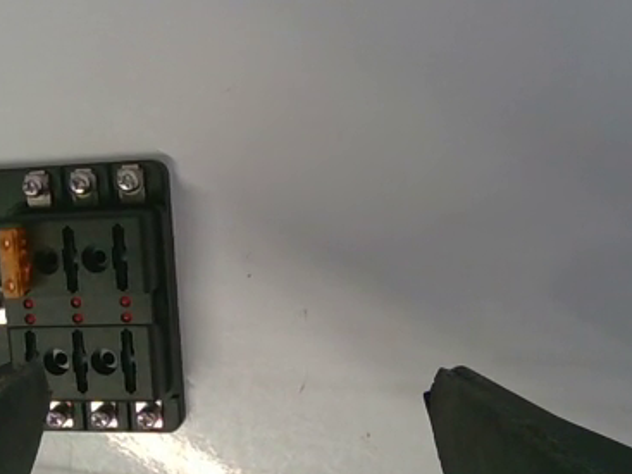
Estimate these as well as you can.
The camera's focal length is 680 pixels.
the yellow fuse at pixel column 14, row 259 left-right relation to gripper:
Left
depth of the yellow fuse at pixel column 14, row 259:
7.5in
